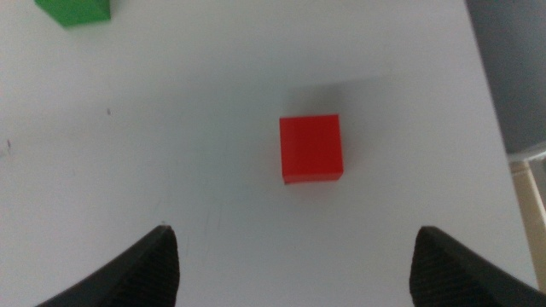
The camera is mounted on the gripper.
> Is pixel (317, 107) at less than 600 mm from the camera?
yep
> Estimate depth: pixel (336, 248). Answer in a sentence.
The depth is 332 mm.
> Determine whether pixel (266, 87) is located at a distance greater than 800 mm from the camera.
nope
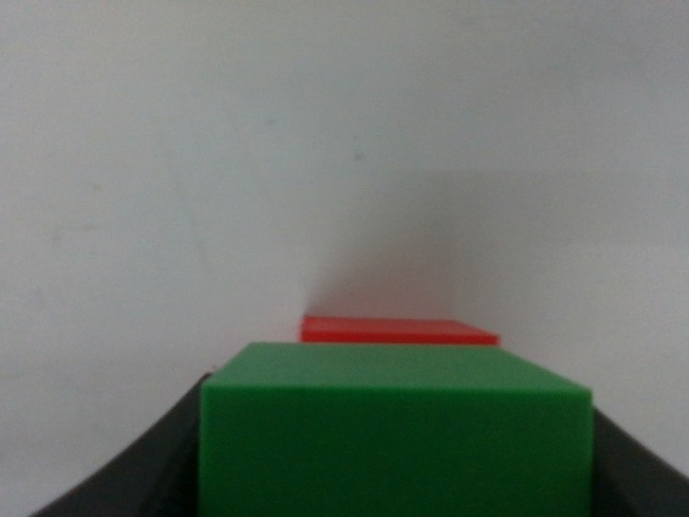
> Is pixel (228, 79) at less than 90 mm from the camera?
nope
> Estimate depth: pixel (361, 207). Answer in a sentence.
The depth is 206 mm.
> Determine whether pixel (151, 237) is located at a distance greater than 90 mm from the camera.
yep
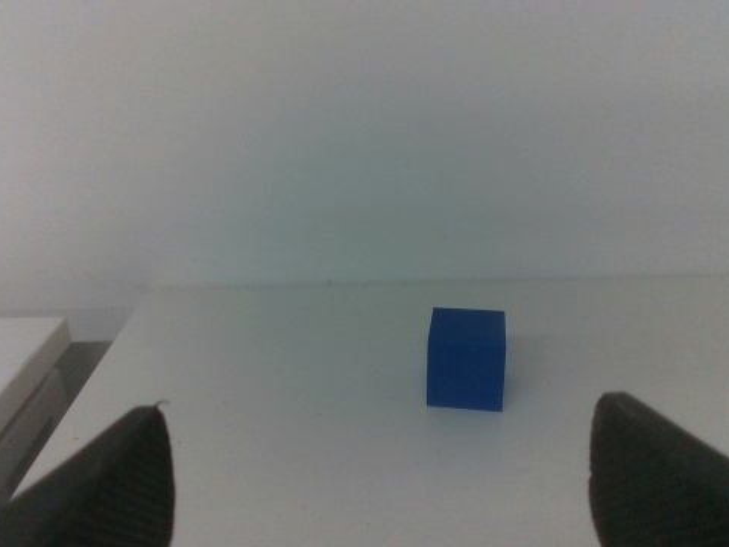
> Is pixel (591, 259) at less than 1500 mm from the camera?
yep
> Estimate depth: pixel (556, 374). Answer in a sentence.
The depth is 493 mm.
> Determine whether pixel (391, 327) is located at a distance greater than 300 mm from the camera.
yep
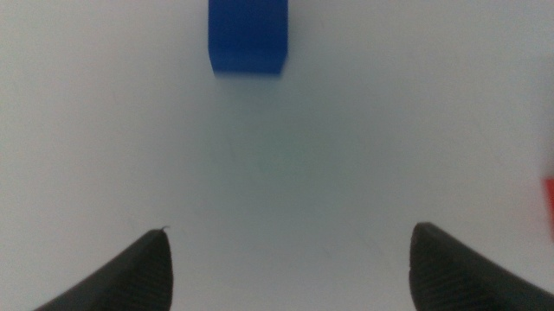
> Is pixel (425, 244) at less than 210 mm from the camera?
yep
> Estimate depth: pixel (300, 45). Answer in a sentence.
The depth is 305 mm.
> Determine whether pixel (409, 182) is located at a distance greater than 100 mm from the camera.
yep
